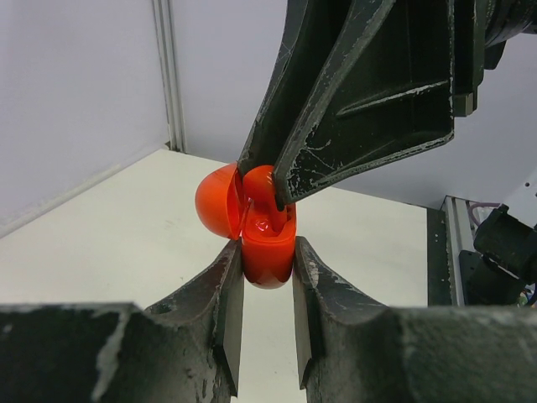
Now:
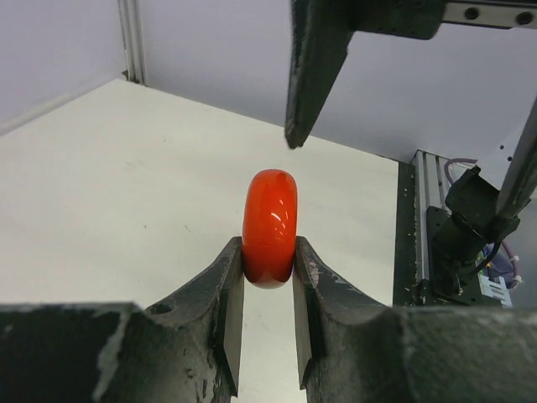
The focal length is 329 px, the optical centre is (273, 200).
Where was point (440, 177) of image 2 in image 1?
[470, 221]
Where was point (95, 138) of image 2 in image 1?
[140, 200]
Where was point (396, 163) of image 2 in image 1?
[424, 209]
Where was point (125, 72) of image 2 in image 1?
[168, 143]
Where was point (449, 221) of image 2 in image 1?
[481, 263]
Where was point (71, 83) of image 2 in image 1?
[122, 155]
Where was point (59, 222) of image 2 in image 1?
[106, 275]
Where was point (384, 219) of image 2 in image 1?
[415, 265]
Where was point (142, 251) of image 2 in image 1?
hidden
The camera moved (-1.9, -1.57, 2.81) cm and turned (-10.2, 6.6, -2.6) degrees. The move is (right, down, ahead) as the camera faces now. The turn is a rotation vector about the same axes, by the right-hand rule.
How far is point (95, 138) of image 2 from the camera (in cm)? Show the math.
Match in image 1: (140, 200)
Lens distortion: small
With the camera's turn undone = (140, 200) rotated by (10.2, -6.6, 2.6) degrees = (92, 132)
Parallax in y = 132 - 138 = -6 px, too small to triangulate
Depth ≈ 60.2 cm
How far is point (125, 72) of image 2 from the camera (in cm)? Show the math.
Match in image 1: (168, 143)
Lens distortion: small
With the camera's turn undone = (168, 143) rotated by (10.2, -6.6, 2.6) degrees = (122, 70)
Parallax in x = 122 - 125 = -3 px, too small to triangulate
Depth ≈ 82.8 cm
